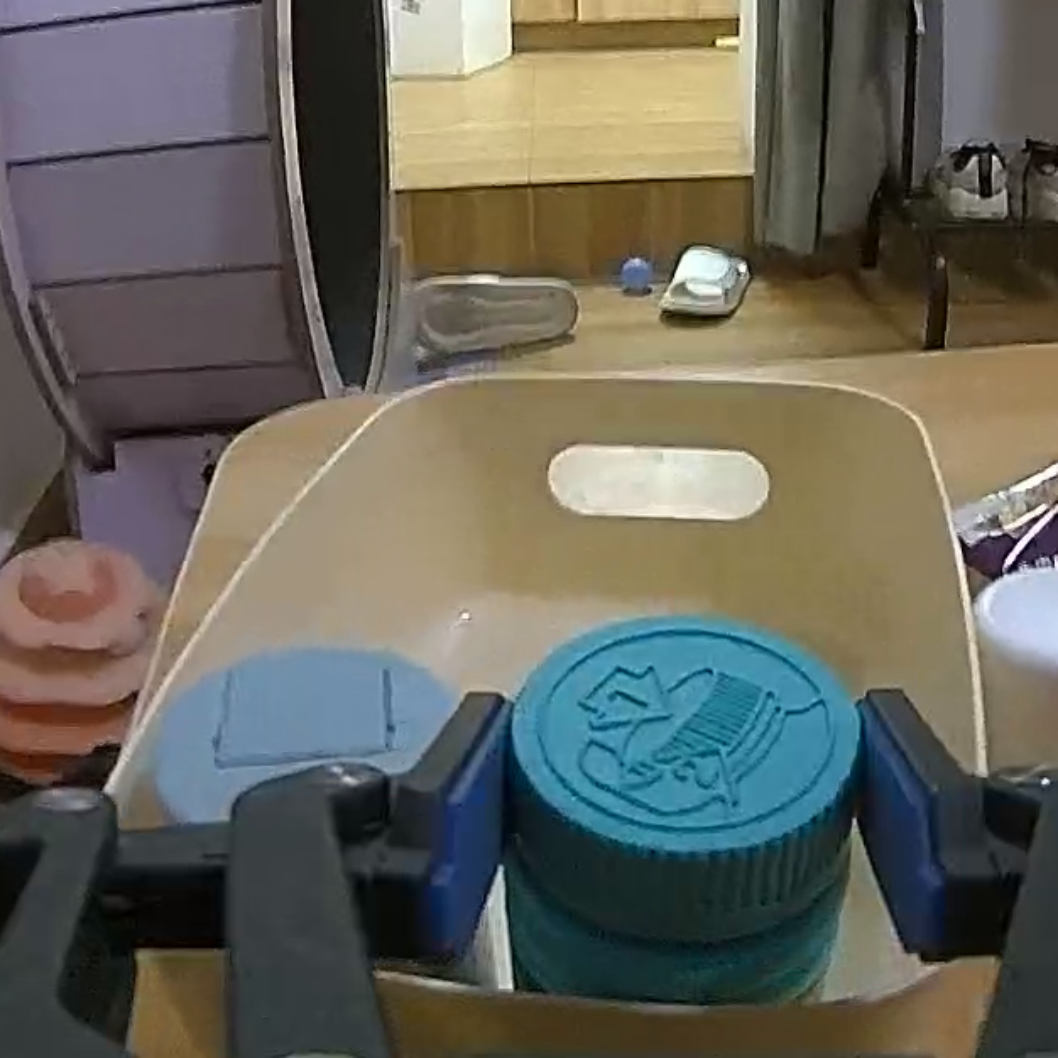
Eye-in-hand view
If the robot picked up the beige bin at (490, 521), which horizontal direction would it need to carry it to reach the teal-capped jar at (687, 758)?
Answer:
Right
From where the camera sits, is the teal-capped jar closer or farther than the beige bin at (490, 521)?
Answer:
Closer
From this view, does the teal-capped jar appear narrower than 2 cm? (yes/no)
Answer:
No
